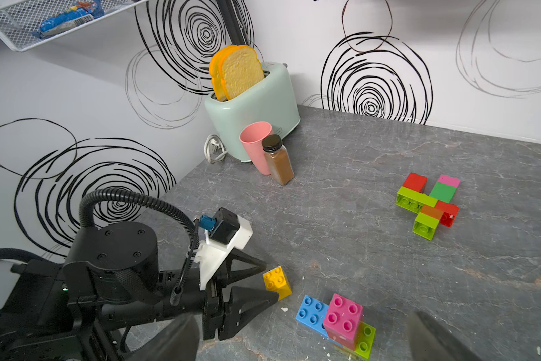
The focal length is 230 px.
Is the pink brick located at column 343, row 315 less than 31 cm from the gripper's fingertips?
Yes

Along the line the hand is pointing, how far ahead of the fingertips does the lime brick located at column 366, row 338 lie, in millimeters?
Approx. 103 mm

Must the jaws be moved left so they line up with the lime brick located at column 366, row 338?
No

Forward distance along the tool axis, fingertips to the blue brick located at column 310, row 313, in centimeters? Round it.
Approx. 13 cm

